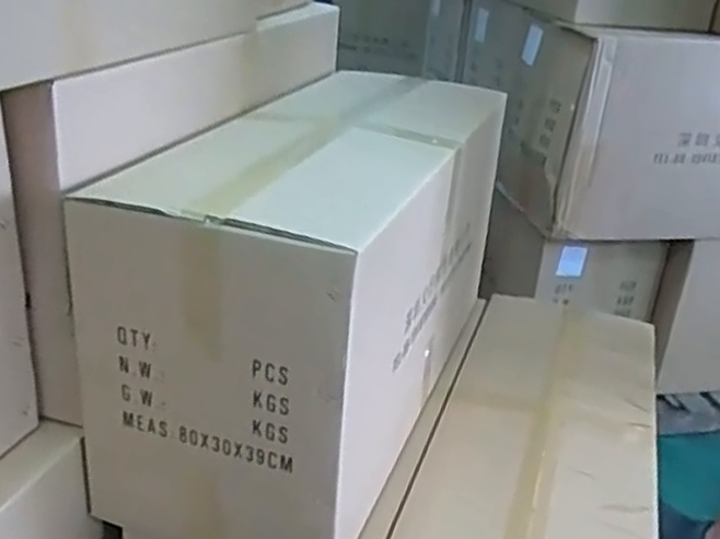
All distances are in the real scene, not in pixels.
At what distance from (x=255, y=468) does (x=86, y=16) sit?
47.1 centimetres

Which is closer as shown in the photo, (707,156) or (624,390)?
(624,390)

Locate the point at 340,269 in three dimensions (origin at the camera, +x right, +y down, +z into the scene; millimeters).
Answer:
(-17, 0, 731)

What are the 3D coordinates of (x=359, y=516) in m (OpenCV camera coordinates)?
(-0.001, 0.284, 0.936)

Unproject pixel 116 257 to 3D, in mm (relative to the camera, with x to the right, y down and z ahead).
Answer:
(-238, -12, 804)

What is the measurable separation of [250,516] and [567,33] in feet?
3.467

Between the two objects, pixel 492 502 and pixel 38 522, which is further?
pixel 492 502

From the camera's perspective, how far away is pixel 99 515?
0.948 meters

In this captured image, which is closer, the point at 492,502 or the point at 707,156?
the point at 492,502

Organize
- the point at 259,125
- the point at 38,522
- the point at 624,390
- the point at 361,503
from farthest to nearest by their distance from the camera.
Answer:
the point at 624,390
the point at 259,125
the point at 361,503
the point at 38,522

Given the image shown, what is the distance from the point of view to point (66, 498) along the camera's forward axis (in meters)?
0.887

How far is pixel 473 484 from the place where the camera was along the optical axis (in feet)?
3.411

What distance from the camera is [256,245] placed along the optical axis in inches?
29.43

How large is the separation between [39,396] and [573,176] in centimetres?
102.1

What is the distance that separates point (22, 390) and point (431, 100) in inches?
27.67

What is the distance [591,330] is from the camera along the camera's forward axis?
145.3cm

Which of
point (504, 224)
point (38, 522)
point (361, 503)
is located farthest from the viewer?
point (504, 224)

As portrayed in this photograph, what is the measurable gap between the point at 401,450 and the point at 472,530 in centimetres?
16.5

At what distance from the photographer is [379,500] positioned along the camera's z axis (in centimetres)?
100.1

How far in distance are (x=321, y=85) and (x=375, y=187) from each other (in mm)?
485

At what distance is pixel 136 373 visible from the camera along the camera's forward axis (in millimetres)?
840

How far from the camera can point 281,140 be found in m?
1.063

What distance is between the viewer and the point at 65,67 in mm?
782
